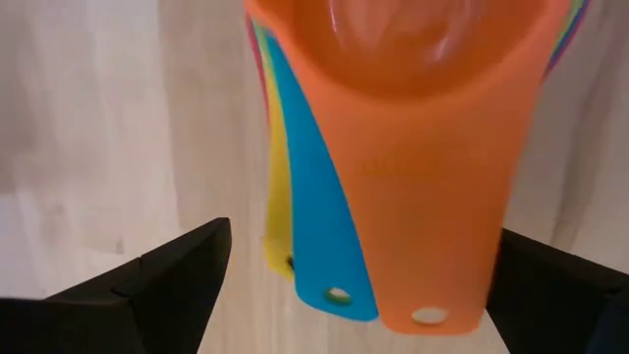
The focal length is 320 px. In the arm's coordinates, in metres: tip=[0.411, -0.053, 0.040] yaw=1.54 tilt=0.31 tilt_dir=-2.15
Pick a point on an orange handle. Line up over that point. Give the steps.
Orange handle: pixel (423, 187)
Where the gripper would land: (346, 235)
Error right in the picture ≈ 0.023 m
Error up in the picture ≈ 0.023 m
Picture right, in the arm's axes = (cos(yaw), sin(yaw)) = (cos(1.54), sin(1.54)) = (0.031, 1.000)
Picture up, in the arm's axes = (-sin(yaw), cos(yaw)) = (-1.000, 0.031)
Move = error right × picture right + error up × picture up = 0.023 × (0.031, 1.000) + 0.023 × (-1.000, 0.031) = (-0.022, 0.024) m
Target = tip + move = (0.411, -0.053) + (-0.022, 0.024) = (0.389, -0.029) m
Length of the move = √((-0.022)² + 0.024²) = 0.033 m
Already lined up (within 0.02 m)? 0.033 ≥ 0.02, so no
